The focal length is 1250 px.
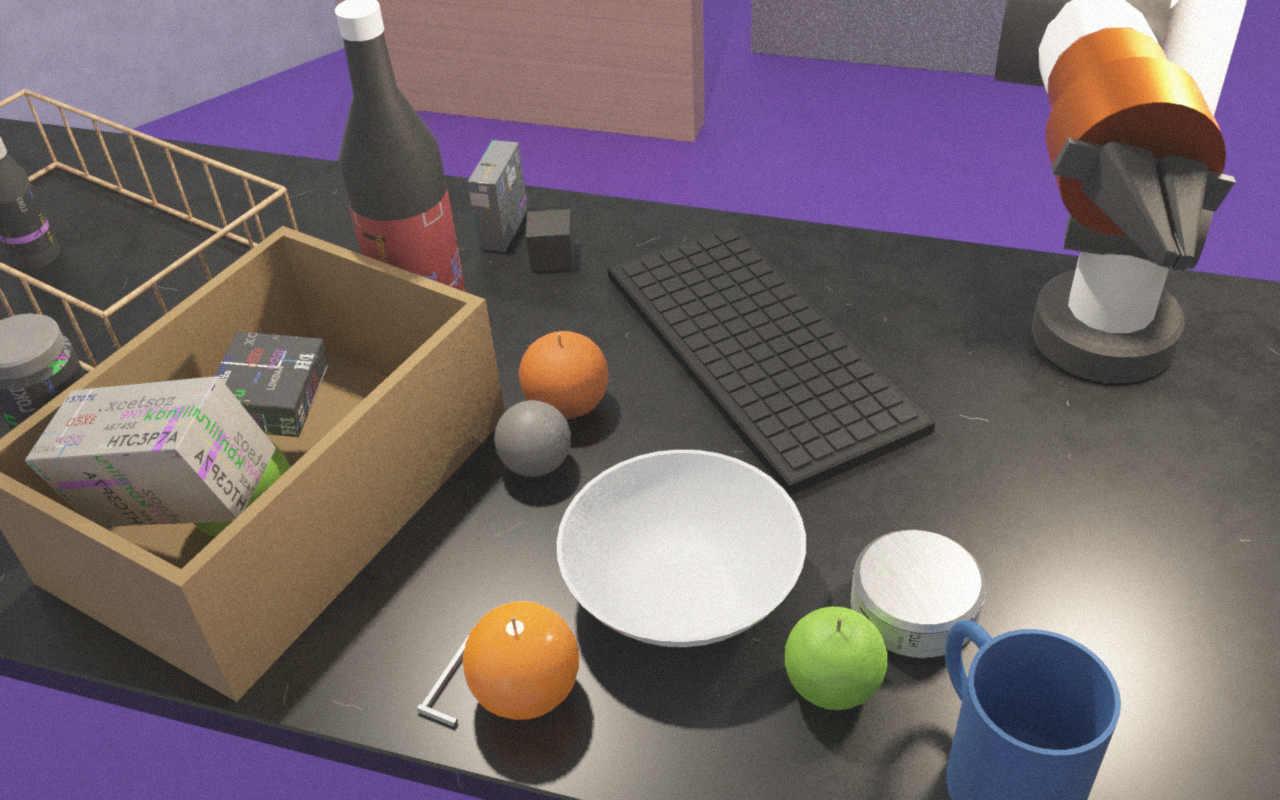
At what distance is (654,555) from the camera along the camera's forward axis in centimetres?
87.4

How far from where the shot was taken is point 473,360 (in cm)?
92.0

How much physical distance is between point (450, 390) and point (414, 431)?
0.142 ft

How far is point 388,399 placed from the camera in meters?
0.843

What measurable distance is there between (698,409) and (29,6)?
246.4cm

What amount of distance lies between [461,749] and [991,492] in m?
0.418

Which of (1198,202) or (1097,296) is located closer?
(1198,202)

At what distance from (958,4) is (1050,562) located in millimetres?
2409

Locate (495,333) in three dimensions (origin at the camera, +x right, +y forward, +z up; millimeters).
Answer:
(-124, 1065, 57)

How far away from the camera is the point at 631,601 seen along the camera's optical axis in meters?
0.845

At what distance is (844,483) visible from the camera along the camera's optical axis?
92.0cm

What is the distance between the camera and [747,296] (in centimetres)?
106.3

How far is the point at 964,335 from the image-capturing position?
1033mm

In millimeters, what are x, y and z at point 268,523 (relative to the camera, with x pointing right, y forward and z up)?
(-231, 776, -77)

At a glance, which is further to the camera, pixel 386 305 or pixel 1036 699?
pixel 386 305

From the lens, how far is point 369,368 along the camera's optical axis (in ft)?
3.393

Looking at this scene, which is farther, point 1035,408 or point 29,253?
point 29,253

